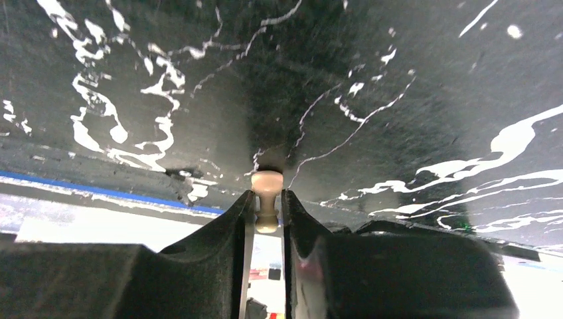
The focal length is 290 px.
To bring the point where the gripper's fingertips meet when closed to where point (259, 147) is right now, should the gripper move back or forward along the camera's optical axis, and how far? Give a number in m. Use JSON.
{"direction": "back", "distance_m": 0.029}

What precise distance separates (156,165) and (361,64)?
4.60 inches

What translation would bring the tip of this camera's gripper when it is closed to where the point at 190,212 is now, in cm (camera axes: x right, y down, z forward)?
(-6.4, 2.2, 7.7)

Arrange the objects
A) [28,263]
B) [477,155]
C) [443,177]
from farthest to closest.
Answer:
[443,177]
[477,155]
[28,263]

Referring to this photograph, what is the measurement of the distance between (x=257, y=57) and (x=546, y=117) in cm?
8.9

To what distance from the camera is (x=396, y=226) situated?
220 millimetres

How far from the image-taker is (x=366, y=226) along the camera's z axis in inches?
9.19

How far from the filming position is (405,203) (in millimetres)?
169

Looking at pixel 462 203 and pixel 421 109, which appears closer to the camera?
pixel 421 109

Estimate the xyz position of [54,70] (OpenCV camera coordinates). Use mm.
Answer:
(-68, -27, 85)

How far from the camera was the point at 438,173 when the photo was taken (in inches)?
5.09

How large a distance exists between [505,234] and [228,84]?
0.244 meters

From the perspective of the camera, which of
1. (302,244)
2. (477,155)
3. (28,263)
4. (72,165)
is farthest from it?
(72,165)

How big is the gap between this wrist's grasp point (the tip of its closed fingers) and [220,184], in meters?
0.033

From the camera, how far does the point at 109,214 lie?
0.867 feet

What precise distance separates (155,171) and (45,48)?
0.287 ft

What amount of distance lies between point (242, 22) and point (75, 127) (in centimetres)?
9.4

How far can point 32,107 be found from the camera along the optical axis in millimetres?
105

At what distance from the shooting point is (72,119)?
0.111 m

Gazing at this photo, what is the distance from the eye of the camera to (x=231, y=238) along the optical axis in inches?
3.84

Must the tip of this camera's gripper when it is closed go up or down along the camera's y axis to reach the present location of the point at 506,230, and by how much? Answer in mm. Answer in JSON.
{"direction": "down", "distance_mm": 32}

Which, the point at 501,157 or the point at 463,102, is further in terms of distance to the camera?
the point at 501,157

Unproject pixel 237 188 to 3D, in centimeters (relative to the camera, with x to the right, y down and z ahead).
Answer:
(-2.6, 1.5, 17.1)

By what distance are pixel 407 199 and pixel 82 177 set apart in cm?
19.9

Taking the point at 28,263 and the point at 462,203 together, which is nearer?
the point at 28,263

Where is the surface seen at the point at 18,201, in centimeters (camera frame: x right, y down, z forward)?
(-22.7, 3.4, 24.6)

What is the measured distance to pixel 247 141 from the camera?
116 mm
